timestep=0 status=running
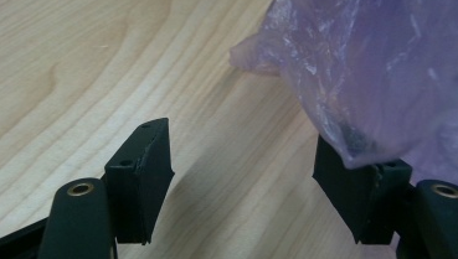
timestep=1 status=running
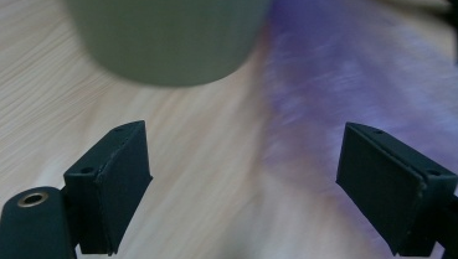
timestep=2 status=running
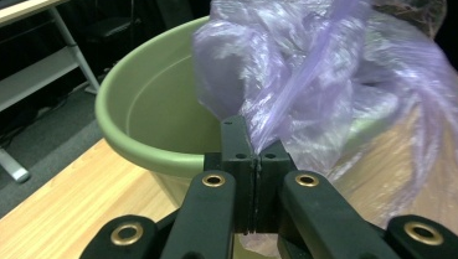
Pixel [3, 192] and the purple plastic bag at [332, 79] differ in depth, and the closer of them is the purple plastic bag at [332, 79].
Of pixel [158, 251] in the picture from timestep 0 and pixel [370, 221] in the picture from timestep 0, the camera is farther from pixel [158, 251] in the picture from timestep 0.
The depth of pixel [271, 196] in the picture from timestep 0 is 0.11 m.
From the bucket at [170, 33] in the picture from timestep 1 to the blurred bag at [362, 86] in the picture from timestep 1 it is 0.17 m.
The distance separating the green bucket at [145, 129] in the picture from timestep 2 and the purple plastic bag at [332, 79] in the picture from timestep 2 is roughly 0.17 m.
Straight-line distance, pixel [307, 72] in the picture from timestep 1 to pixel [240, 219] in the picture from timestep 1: 0.15 m.
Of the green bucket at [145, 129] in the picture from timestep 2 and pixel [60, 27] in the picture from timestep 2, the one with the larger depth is pixel [60, 27] in the picture from timestep 2.
